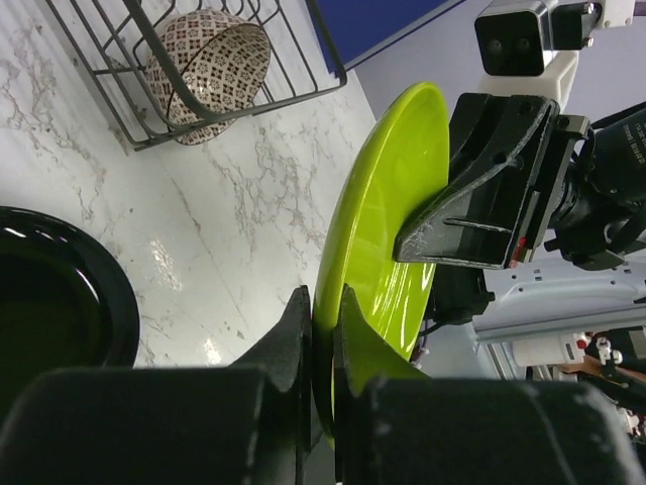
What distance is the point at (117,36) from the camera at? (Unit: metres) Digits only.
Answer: 0.320
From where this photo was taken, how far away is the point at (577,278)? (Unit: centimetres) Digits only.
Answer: 51.5
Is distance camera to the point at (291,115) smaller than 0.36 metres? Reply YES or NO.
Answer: NO
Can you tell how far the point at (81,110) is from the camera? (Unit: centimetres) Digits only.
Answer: 30.8
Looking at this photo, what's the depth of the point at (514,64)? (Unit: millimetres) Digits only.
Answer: 248
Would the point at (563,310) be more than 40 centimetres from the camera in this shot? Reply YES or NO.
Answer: YES
